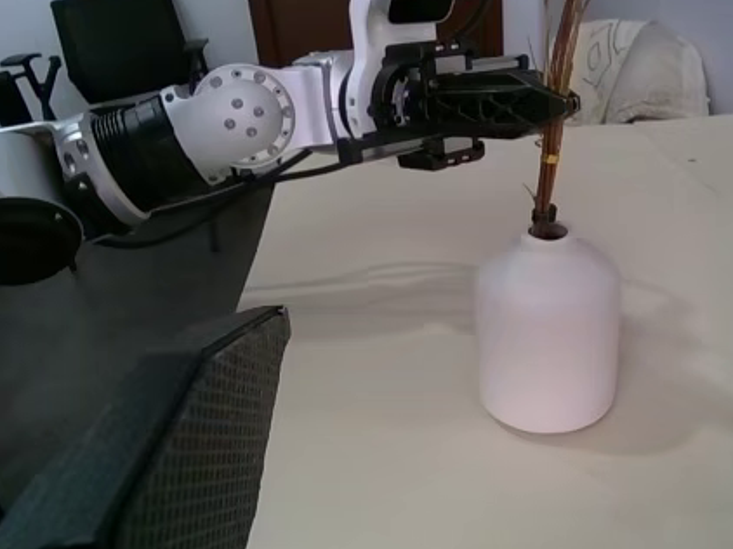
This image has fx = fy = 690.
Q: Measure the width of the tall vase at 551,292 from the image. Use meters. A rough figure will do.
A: 0.07m.
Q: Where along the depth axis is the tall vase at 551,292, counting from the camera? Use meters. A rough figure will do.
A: 0.30m.
